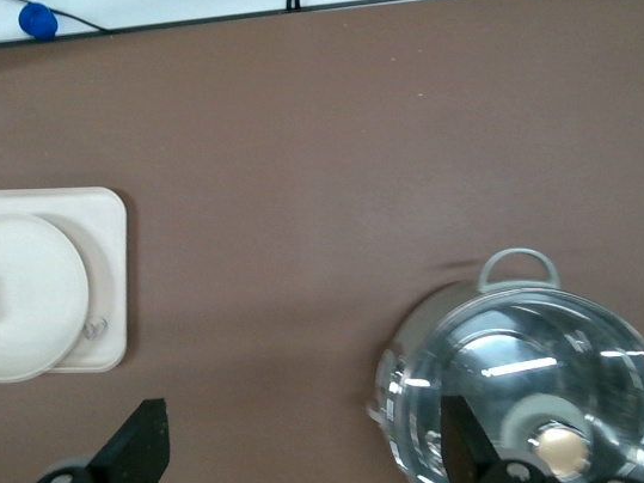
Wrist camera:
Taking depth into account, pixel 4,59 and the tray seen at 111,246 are twenty-nine centimetres apart.
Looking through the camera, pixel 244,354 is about fifty-six centimetres away.
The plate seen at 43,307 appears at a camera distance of fifty-seven centimetres.
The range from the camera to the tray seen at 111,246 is fifty-seven centimetres.
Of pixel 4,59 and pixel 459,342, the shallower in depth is pixel 459,342.
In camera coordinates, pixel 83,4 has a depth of fifty-nine centimetres.
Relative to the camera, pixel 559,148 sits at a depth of fifty-four centimetres.
